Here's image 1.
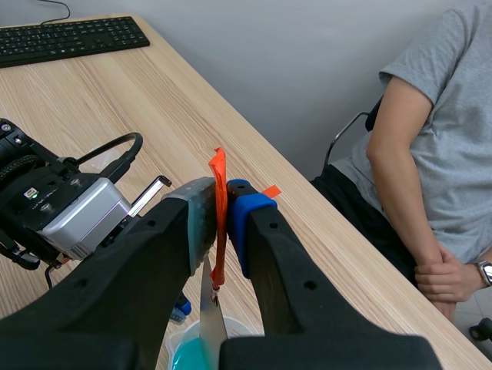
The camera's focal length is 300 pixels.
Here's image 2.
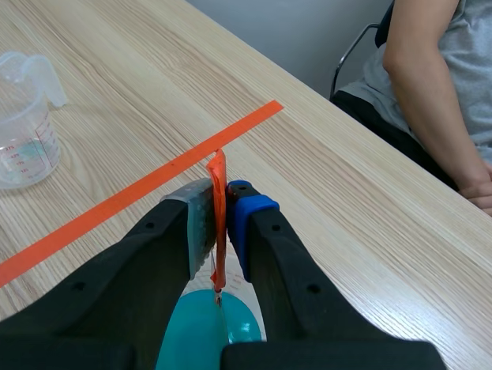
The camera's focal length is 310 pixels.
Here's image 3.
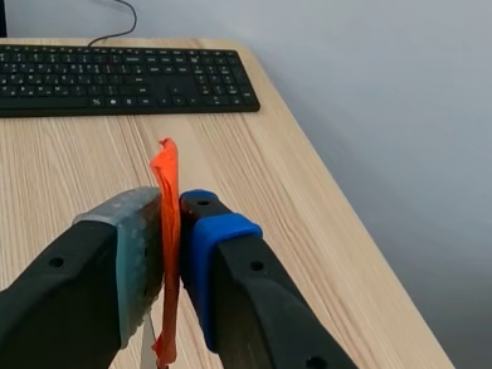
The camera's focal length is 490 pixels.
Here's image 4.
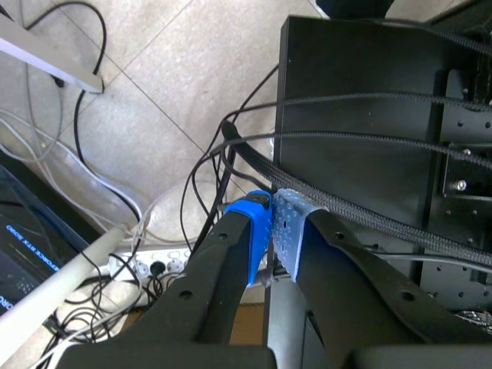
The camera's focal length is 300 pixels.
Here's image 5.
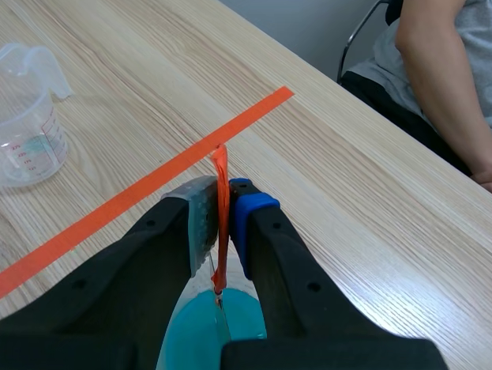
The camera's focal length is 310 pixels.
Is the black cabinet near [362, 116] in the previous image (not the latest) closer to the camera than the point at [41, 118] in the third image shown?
Yes
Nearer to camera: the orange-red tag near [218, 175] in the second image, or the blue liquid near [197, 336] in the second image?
orange-red tag
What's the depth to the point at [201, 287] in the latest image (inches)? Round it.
10
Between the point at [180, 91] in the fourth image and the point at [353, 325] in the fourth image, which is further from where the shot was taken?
point at [180, 91] in the fourth image
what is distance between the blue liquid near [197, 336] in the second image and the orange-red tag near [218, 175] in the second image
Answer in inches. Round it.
7
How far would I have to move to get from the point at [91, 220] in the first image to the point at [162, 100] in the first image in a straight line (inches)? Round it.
19
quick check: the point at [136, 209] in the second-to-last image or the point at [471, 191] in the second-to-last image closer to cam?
point at [471, 191] in the second-to-last image
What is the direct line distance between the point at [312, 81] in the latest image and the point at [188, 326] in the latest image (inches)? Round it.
13
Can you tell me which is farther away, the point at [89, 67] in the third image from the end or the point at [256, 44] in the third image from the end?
point at [256, 44] in the third image from the end
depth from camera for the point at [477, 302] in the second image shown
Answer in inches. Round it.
12
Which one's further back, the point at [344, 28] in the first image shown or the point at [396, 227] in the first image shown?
point at [344, 28] in the first image shown
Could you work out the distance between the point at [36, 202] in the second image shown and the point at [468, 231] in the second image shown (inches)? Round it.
18
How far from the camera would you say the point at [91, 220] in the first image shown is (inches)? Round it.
7
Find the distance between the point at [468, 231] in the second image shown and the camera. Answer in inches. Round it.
13
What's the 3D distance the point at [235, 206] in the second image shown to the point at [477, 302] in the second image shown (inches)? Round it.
12
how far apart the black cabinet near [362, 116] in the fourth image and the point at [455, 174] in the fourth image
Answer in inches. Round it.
4
